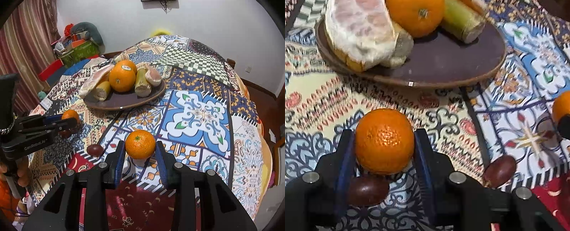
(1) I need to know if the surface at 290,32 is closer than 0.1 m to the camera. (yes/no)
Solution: No
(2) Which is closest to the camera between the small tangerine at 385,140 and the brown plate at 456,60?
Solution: small tangerine
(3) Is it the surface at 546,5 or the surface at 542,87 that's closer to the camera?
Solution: surface at 542,87
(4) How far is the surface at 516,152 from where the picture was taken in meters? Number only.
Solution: 0.172
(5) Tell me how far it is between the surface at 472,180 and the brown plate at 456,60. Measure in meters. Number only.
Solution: 0.146
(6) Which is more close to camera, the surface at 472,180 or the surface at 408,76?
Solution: surface at 472,180
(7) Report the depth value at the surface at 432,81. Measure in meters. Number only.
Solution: 0.161
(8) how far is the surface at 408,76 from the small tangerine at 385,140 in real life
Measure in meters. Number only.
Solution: 0.078
